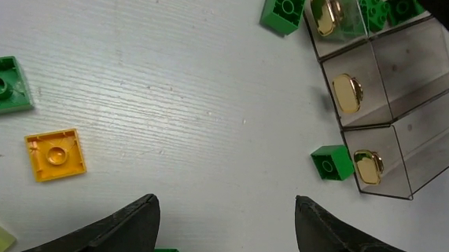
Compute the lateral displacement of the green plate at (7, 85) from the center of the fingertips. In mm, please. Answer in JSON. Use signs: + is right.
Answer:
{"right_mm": -144}
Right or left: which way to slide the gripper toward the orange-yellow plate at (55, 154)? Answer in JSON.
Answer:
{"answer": "left"}
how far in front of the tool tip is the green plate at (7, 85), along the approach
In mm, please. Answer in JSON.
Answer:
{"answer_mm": 84}
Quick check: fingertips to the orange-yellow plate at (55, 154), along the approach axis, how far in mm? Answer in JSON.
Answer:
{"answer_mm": 60}
